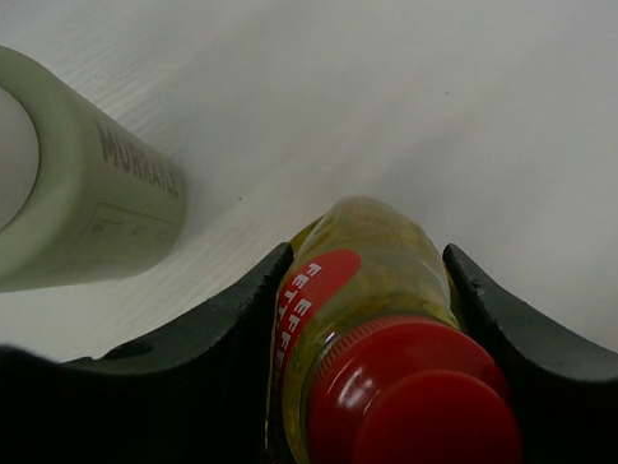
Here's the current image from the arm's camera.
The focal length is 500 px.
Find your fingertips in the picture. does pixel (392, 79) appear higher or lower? Higher
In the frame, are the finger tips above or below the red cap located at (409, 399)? Above
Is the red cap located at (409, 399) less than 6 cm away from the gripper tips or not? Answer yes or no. No
